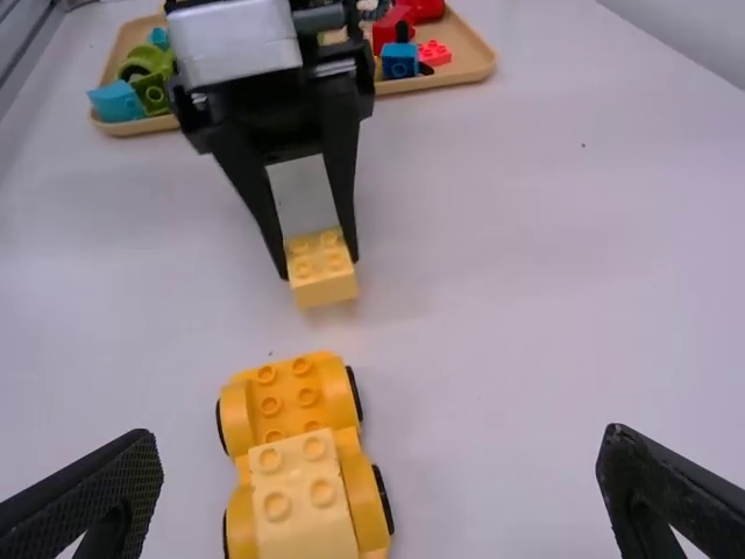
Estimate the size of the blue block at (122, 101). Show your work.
Real span ≈ 3.7 cm
Edge pixels: (96, 111), (137, 96)
Span in pixels = √((137 - 96)² + (111 - 96)²) = 44 px
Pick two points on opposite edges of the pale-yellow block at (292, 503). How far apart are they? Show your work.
Real span ≈ 3.2 cm
Edge pixels: (254, 512), (345, 492)
Span in pixels = √((345 - 254)² + (512 - 492)²) = 93 px
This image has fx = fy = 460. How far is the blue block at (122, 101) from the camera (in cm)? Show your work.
Depth = focal length × real span / span in pixels = 460 × 3.7 / 44 = 38.7 cm
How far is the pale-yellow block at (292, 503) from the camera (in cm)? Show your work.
Depth = focal length × real span / span in pixels = 460 × 3.2 / 93 = 15.8 cm
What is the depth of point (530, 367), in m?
0.231
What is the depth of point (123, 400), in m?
0.229
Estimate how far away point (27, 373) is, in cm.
24.2
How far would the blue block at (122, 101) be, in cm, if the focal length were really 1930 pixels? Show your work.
Depth = focal length × real span / span in pixels = 1930 × 3.7 / 44 = 162.3 cm
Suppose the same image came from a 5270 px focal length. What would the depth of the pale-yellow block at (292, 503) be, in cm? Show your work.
Depth = focal length × real span / span in pixels = 5270 × 3.2 / 93 = 181.3 cm
